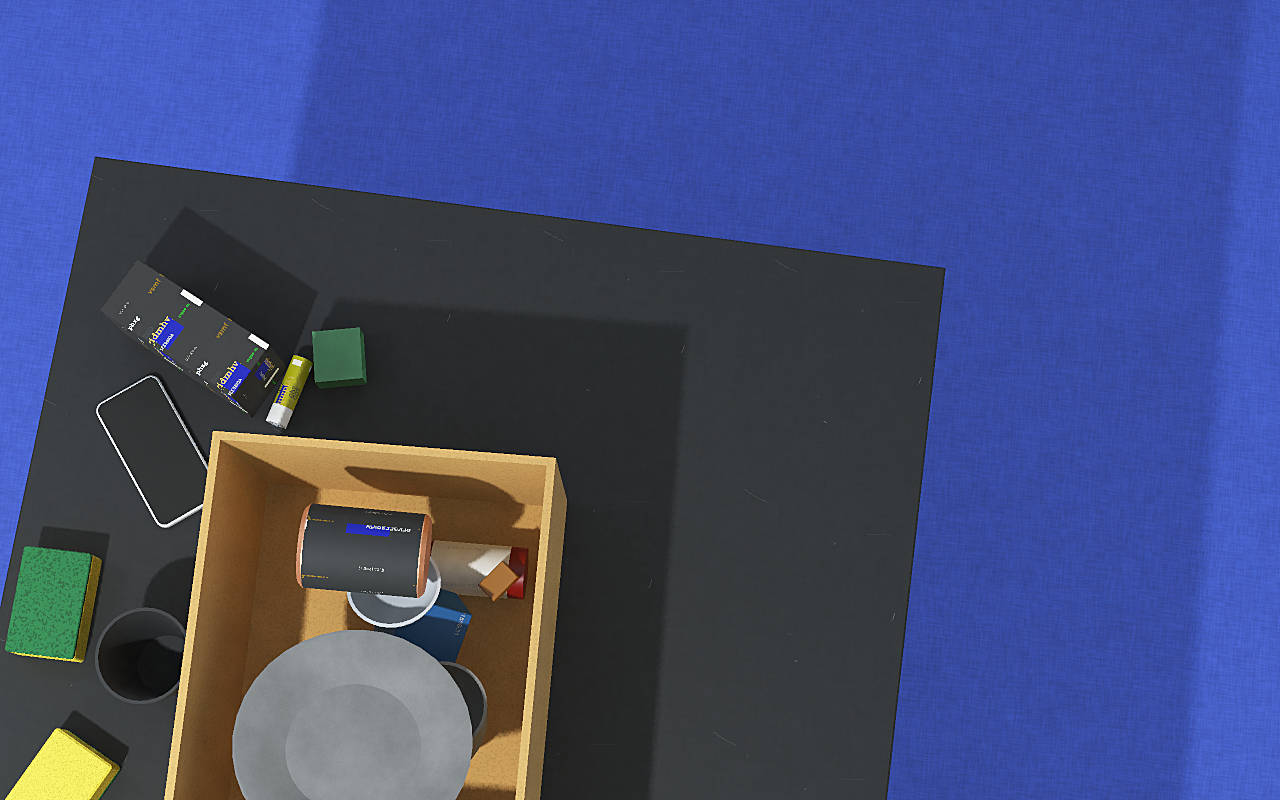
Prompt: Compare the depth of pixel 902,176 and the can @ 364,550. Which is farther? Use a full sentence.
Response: Of pixel 902,176 and the can @ 364,550, the more remote from the camera is pixel 902,176.

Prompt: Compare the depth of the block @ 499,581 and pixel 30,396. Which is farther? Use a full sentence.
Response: Of the block @ 499,581 and pixel 30,396, the more remote from the camera is pixel 30,396.

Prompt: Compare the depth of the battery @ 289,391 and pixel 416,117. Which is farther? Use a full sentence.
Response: Of the battery @ 289,391 and pixel 416,117, the more remote from the camera is pixel 416,117.

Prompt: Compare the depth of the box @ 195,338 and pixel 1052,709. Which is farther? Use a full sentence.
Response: Of the box @ 195,338 and pixel 1052,709, the more remote from the camera is pixel 1052,709.

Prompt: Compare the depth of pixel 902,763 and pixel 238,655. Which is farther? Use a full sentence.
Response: Of pixel 902,763 and pixel 238,655, the more remote from the camera is pixel 902,763.

